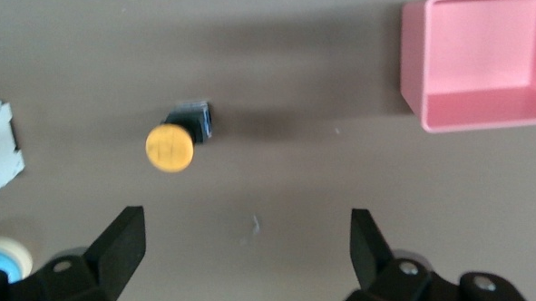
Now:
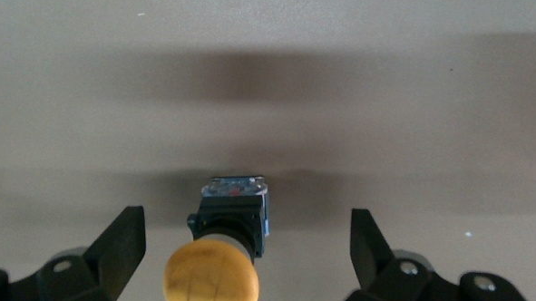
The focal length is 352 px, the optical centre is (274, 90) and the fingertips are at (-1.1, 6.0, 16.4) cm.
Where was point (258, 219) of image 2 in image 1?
[199, 122]
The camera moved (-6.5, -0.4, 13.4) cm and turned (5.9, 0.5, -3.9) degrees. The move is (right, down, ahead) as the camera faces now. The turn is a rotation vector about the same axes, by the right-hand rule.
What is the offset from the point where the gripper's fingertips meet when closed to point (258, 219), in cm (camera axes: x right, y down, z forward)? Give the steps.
Match in image 1: (199, 122)
Lens distortion: small
With the camera's turn undone = (199, 122) rotated by (-5.9, -0.5, 3.9) degrees = (191, 154)
Parallax in x = 191 - 258 = -67 px
Pixels from centre = 191 - 274 = -83 px
Depth = (focal length * move right - pixels from centre * move ahead) / parallax = (352 * (-6.5) - (-83) * 13.4) / (-67) = (-2288 - (-1112.2)) / (-67) = -1175.8 / (-67) = 17.5 cm
Right of the camera = (x - centre x) * depth / focal length = (258 - 274) * 17.5 / 352 = -0.8 cm
Down from the camera = (y - centre y) * depth / focal length = (219 - 90) * 17.5 / 352 = 6.4 cm
From the fingertips = (right, down, depth) - fingertips = (-0.8, 6.4, 17.5) - (-1.1, 6.0, 16.4) = (0.3, 0.4, 1.1) cm
If I closed now, would that point be between the fingertips? maybe
